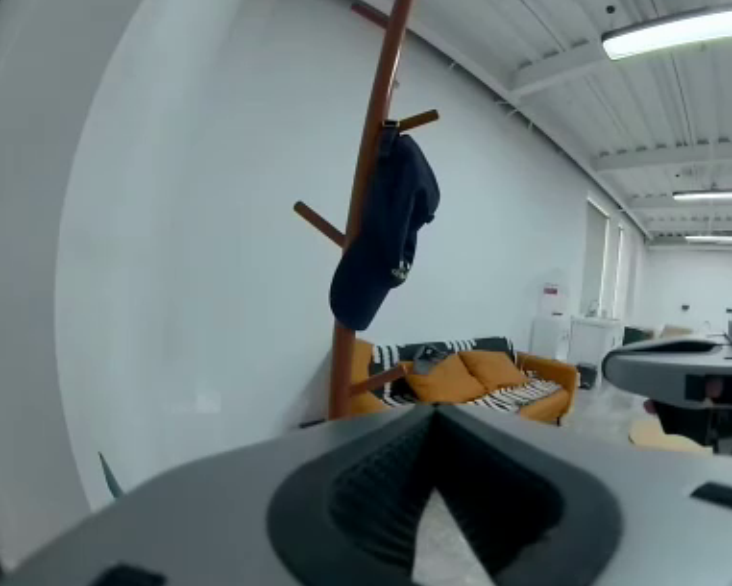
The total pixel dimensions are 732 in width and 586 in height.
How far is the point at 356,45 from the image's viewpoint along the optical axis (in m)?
1.328

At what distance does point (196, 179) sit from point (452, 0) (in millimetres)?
1728

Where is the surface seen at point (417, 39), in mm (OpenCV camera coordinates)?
(262, -1652, 1471)

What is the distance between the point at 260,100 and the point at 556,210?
2692mm

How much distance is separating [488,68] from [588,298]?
3.033 metres

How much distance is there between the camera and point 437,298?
1851 mm

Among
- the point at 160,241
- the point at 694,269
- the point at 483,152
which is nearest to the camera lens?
the point at 160,241

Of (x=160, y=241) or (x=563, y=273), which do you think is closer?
(x=160, y=241)

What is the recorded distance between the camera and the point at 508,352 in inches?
81.79

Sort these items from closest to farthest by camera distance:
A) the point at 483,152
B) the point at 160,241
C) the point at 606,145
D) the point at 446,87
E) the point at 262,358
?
1. the point at 160,241
2. the point at 262,358
3. the point at 446,87
4. the point at 483,152
5. the point at 606,145

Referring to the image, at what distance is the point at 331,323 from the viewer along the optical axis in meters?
1.559

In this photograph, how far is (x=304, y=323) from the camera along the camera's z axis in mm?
1494

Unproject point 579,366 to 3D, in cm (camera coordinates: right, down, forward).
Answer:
(213.1, 80.2, 242.3)

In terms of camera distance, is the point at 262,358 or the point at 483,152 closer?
the point at 262,358

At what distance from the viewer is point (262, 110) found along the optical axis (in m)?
1.220

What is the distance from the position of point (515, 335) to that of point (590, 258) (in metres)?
1.824

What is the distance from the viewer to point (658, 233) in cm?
350.8

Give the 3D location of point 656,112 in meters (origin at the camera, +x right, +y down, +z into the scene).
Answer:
(2.383, -1.535, 1.399)

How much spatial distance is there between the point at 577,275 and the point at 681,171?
6.190 feet

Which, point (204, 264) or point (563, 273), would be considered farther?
point (563, 273)

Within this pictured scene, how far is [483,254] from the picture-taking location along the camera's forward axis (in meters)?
1.994

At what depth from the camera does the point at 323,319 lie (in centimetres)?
153.7

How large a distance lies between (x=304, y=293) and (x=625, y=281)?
503.2cm
